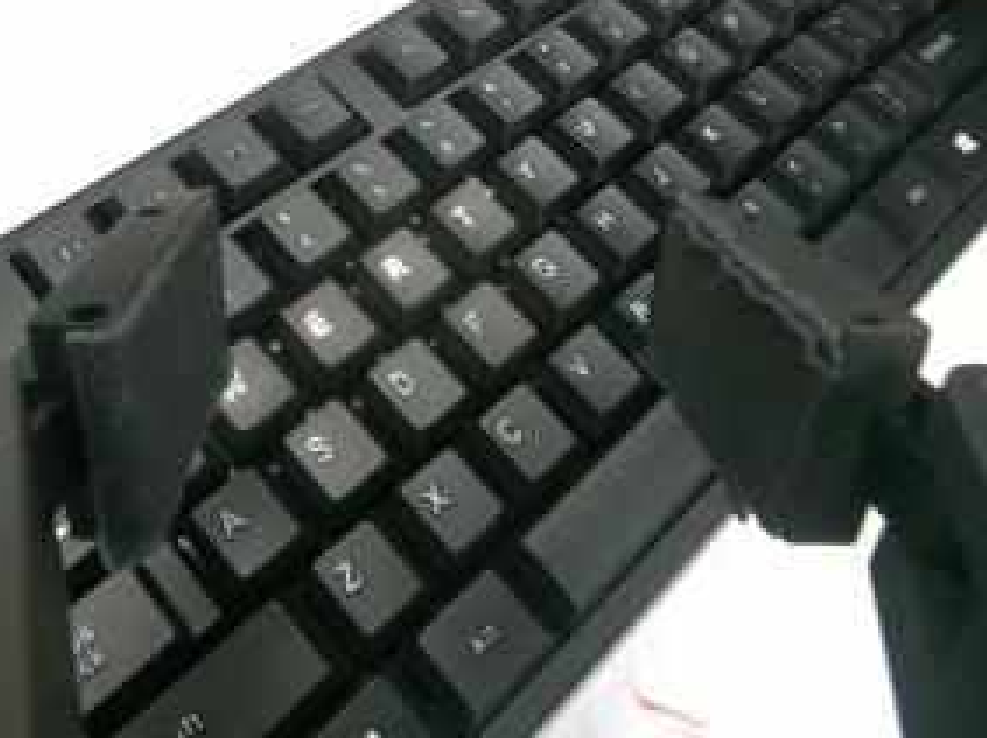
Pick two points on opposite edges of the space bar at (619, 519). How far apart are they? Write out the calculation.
Real size ~ 1.6 cm
Edges: (581, 481), (648, 548)
Apparent size = sqrt((648 - 581)**2 + (548 - 481)**2) = 95 px
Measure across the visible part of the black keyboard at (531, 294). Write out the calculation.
Real size ~ 13.2 cm
Edges: (377, 25), (685, 562)
Apparent size = sqrt((685 - 377)**2 + (562 - 25)**2) = 619 px
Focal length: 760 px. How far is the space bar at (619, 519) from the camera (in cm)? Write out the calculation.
Distance = focal length * real size / apparent size = 760 * 1.6 / 95 = 12.8 cm
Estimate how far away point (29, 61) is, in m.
0.185
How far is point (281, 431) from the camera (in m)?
0.133
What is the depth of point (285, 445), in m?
0.129
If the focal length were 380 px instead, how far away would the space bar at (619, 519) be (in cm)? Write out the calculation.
Distance = focal length * real size / apparent size = 380 * 1.6 / 95 = 6.4 cm
